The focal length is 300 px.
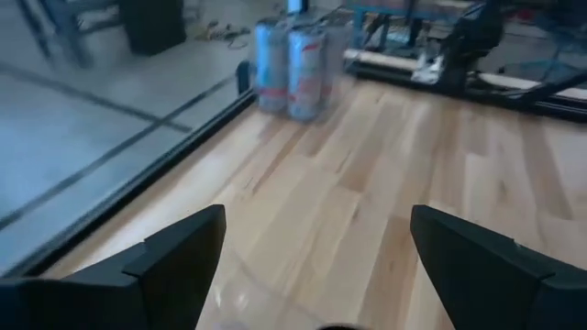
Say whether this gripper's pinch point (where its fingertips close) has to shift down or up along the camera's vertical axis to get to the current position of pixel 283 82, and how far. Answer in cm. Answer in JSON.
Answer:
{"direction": "up", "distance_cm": 17.3}

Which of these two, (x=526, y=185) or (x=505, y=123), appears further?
(x=505, y=123)

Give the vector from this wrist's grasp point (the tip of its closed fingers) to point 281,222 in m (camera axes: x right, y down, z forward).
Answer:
(-0.029, 0.051, 0.276)

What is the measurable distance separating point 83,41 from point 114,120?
148.1cm

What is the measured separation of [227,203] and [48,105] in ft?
9.729

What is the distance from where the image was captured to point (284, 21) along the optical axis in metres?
0.519

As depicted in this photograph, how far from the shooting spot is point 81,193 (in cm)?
172.7

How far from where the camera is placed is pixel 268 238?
1.201ft

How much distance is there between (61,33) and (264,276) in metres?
3.905

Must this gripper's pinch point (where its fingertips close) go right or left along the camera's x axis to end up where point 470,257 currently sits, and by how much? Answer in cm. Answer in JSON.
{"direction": "right", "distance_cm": 3.6}

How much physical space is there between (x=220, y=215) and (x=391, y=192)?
365mm

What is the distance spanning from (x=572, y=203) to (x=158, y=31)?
12.477 feet

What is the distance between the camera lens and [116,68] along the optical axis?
3.101 meters

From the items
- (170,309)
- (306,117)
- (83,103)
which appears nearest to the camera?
(170,309)

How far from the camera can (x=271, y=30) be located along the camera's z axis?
0.493 m

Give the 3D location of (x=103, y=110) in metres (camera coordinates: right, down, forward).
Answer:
(-1.611, -0.480, 2.465)

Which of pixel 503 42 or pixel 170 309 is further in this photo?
pixel 503 42

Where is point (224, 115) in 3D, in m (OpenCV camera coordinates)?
(-0.134, -0.099, 0.560)

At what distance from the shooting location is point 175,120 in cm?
234.8

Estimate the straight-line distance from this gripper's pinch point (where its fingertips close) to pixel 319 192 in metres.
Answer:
0.320

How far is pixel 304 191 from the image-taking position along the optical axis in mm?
430

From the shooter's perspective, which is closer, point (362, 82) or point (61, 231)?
point (61, 231)

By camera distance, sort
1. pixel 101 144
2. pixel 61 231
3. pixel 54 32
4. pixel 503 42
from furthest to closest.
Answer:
pixel 54 32
pixel 101 144
pixel 503 42
pixel 61 231

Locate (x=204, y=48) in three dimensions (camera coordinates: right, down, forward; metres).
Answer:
(-1.098, -1.436, 3.549)

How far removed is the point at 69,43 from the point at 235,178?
12.093 feet

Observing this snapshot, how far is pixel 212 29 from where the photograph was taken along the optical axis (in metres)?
4.007

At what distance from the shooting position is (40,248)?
0.330 m
